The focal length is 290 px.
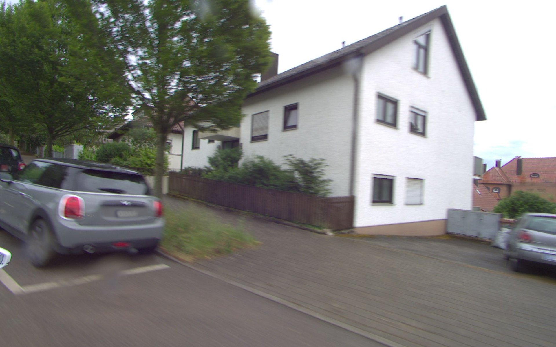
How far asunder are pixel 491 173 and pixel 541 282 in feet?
203

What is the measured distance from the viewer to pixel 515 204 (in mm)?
22015

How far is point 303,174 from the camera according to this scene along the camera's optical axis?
30.1ft

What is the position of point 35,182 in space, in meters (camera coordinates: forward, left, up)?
(4.87, 4.15, -0.03)

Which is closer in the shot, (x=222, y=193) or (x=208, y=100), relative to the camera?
(x=208, y=100)

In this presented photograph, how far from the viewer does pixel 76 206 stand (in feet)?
12.6

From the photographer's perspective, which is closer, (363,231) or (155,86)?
(155,86)

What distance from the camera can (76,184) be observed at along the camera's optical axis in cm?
394

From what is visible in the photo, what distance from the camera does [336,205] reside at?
27.6ft

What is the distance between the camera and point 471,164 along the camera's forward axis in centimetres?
1501

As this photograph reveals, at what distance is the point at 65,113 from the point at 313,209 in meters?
9.83

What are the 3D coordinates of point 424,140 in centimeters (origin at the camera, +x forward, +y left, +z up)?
(1170, -594, 159)

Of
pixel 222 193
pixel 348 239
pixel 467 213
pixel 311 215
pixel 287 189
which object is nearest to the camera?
pixel 348 239

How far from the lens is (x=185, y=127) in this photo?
21155 millimetres

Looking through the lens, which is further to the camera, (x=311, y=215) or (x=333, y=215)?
(x=311, y=215)

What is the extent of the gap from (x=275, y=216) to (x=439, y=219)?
8.17m

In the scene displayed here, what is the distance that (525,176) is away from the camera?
2148 inches

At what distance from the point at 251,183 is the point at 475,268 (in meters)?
6.95

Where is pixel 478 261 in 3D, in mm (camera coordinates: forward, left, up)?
(7782, -5430, -2107)

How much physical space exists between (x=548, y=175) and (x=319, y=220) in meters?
64.0

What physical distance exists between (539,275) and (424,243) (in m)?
3.51

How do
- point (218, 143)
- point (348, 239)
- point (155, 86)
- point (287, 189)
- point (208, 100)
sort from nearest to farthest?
1. point (155, 86)
2. point (208, 100)
3. point (348, 239)
4. point (287, 189)
5. point (218, 143)

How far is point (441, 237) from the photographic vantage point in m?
12.5
